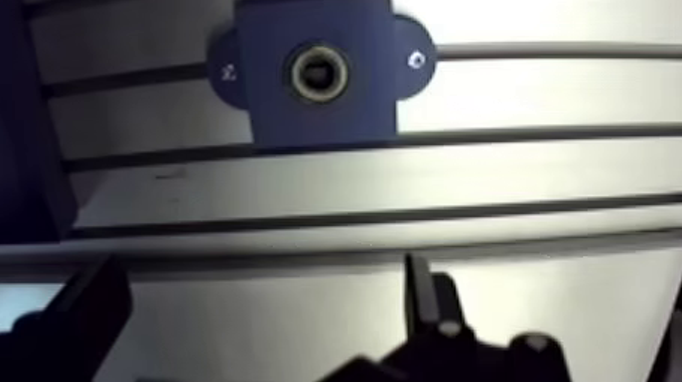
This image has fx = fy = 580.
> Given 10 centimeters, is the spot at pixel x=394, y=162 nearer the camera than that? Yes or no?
No.
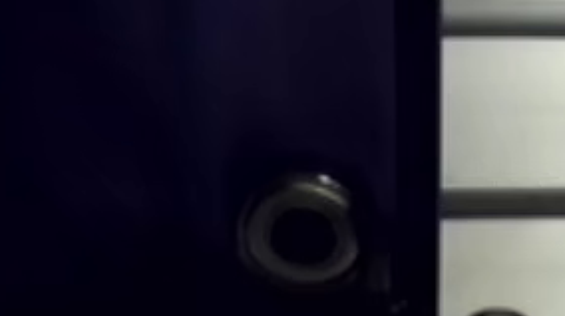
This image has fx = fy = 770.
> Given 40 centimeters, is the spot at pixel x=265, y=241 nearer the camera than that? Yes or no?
Yes.
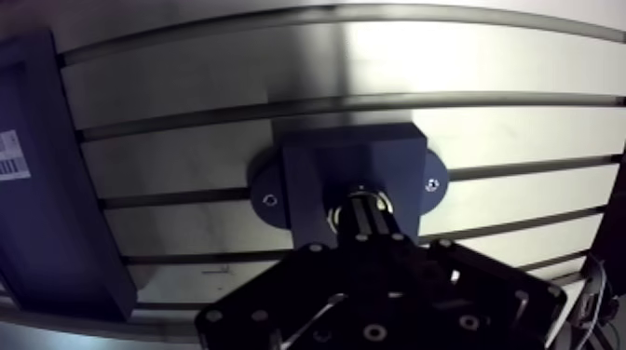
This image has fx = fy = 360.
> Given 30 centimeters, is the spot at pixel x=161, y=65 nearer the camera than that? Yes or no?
Yes.
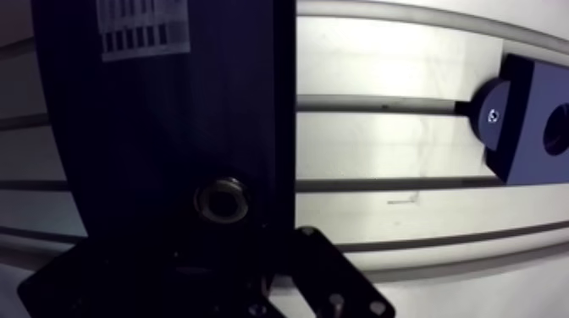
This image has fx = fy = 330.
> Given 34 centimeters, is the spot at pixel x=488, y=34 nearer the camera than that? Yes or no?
Yes.
